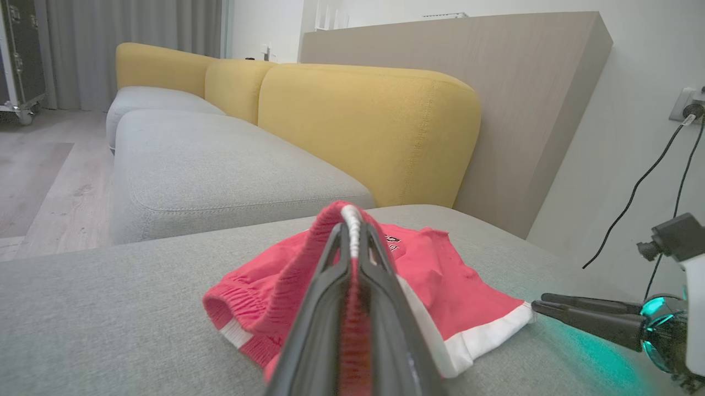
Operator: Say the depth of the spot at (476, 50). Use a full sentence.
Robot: The spot at (476, 50) appears at a camera distance of 0.851 metres.
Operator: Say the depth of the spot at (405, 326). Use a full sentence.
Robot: The spot at (405, 326) appears at a camera distance of 0.063 metres.
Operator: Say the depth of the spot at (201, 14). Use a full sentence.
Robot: The spot at (201, 14) appears at a camera distance of 2.730 metres.
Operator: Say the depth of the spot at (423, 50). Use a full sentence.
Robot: The spot at (423, 50) appears at a camera distance of 1.001 metres.
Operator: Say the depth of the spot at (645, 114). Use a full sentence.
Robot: The spot at (645, 114) appears at a camera distance of 0.733 metres.
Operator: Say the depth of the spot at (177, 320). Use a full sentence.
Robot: The spot at (177, 320) appears at a camera distance of 0.190 metres.
